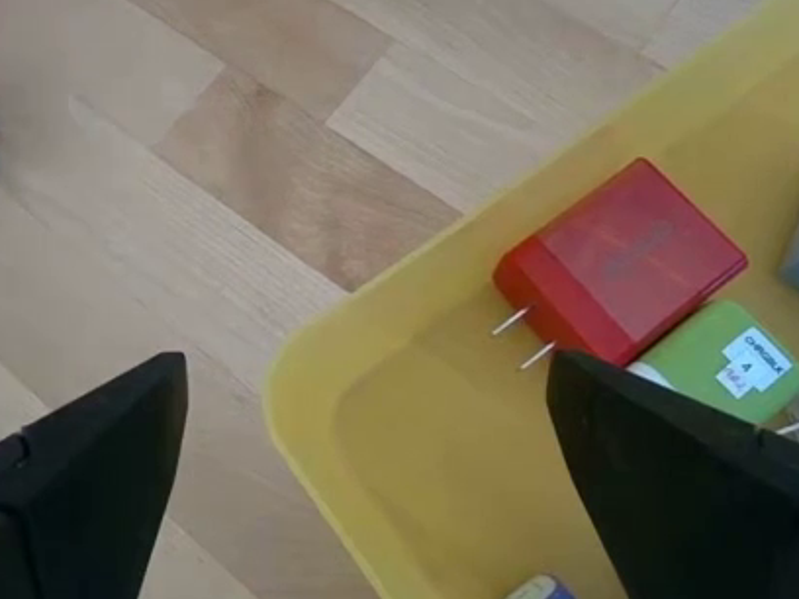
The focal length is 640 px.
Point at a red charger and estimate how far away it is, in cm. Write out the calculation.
Position in the image: (613, 273)
Edge pixels: (537, 334), (692, 204)
Apparent size = √((692 − 537)² + (334 − 204)²) = 202 px
Real size ≈ 5.9 cm
Distance from the camera = focal length × real size ÷ apparent size = 640 × 5.9 ÷ 202 = 18.7 cm
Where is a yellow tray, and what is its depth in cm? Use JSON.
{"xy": [408, 419], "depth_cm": 20.4}
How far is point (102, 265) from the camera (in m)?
0.229
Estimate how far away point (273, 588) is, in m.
0.191
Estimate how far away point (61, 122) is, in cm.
24.9
